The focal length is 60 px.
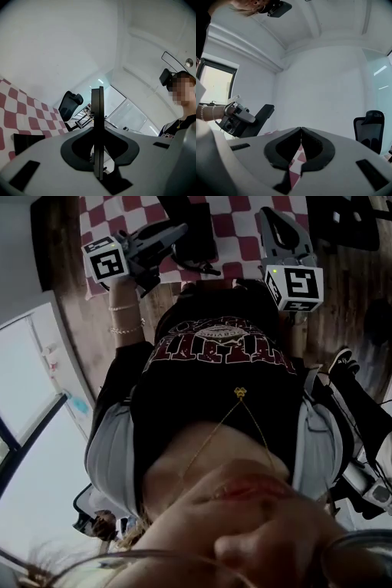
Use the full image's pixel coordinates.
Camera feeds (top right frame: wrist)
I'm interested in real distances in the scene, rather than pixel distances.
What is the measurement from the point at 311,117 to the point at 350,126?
73.9 centimetres

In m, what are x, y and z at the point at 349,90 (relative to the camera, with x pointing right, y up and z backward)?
(0.932, 0.124, -0.715)

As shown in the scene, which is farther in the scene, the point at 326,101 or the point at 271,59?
the point at 271,59

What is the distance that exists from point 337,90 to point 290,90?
1.00 m

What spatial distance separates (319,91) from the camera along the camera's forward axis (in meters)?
1.01

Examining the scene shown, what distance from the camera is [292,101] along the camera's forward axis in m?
1.32

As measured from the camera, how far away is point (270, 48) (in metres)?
1.44

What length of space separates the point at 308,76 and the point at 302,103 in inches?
22.94

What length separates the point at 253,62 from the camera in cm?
122.1

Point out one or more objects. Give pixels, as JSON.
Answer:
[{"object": "black office chair", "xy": [369, 130]}]

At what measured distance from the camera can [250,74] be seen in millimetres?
1202

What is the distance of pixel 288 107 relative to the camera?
1367mm

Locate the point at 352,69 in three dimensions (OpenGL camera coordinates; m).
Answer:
(1.048, 0.529, -0.685)

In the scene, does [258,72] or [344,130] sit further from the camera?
[258,72]

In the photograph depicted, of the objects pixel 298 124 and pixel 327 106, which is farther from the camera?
pixel 298 124

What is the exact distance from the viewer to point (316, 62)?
3.577 ft

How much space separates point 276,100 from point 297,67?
105.2 centimetres

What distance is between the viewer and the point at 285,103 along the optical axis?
1436 mm
